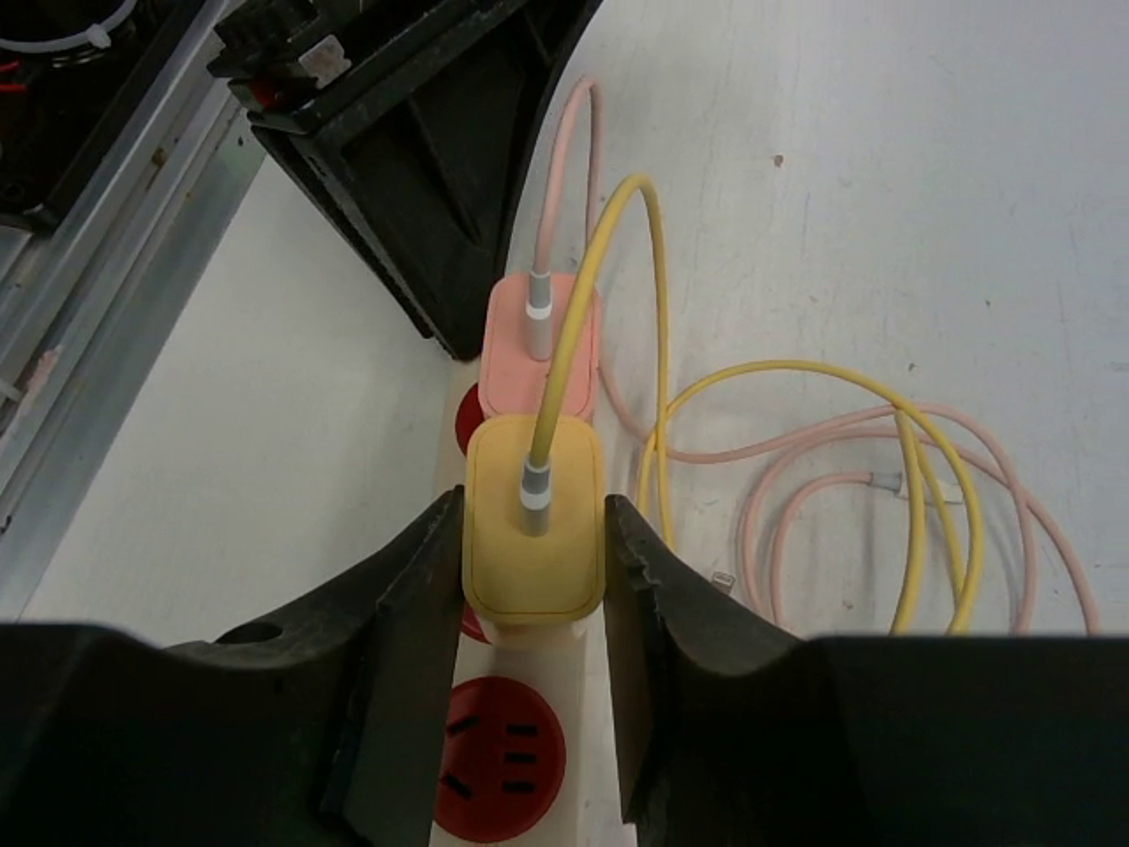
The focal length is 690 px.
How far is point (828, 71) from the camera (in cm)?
31.6
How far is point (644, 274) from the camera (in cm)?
26.4
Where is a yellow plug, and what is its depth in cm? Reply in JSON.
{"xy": [523, 577], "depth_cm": 13.0}
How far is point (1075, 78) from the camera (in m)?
0.321
